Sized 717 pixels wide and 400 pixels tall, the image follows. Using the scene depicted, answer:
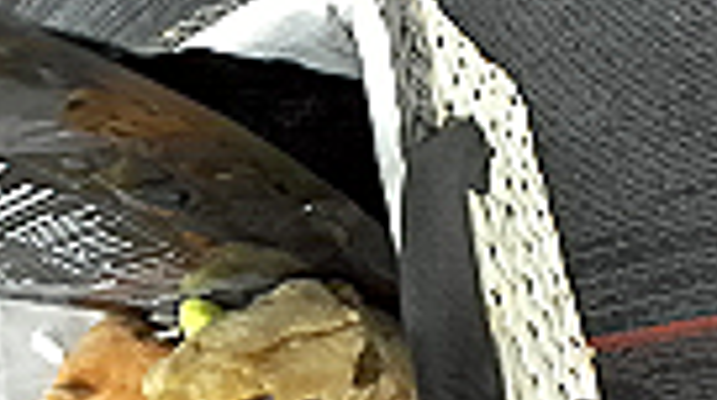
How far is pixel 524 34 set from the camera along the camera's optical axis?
11.58 inches

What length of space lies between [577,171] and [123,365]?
30.1cm

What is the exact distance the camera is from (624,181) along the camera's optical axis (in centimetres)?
26.0

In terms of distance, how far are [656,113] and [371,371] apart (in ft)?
0.70

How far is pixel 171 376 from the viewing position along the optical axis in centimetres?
13.4

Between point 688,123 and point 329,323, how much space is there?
0.735 feet

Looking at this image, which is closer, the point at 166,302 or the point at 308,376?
the point at 308,376

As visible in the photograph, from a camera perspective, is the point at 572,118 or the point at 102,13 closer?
the point at 572,118

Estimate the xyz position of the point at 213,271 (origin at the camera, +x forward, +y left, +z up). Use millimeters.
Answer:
(202, 64, -31)

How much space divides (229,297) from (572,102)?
8.94 inches

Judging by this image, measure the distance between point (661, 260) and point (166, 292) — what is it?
267 mm

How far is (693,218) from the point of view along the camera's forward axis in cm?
24.4

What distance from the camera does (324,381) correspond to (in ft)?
0.48

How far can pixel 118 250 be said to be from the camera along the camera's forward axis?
0.18 metres

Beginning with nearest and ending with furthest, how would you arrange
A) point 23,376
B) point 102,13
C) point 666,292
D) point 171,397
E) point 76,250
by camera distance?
1. point 171,397
2. point 76,250
3. point 666,292
4. point 23,376
5. point 102,13

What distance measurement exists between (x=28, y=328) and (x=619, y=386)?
0.41m

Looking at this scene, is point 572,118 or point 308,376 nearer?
point 308,376

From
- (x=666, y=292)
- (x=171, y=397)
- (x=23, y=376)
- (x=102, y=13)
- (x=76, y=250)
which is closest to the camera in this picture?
(x=171, y=397)

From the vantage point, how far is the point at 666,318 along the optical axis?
246 mm

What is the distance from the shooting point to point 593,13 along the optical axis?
0.903 feet

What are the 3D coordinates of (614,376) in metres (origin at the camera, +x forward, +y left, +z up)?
(0.255, -0.141, -0.097)

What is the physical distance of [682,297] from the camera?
243 mm

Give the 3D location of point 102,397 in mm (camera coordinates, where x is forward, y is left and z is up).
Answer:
(271, 152, -118)
